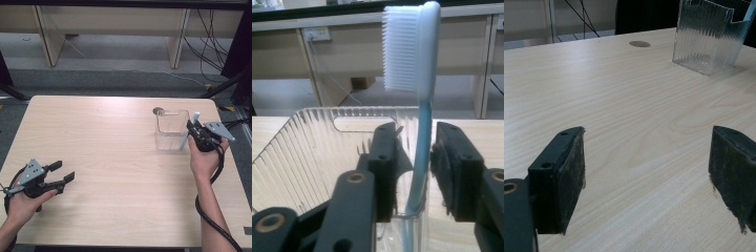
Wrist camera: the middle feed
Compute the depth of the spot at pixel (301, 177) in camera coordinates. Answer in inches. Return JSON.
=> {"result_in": 7.7}
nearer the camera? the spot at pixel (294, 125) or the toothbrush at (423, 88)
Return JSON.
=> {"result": "toothbrush at (423, 88)"}
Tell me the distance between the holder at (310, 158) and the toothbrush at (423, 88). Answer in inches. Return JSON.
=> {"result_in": 5.6}
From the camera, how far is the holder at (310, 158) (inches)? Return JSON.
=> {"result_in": 8.0}
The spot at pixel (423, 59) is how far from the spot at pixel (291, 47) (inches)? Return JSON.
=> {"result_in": 66.6}
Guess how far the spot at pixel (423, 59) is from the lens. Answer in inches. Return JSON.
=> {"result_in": 3.4}
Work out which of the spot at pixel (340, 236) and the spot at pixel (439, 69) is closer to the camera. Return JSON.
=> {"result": "spot at pixel (340, 236)"}
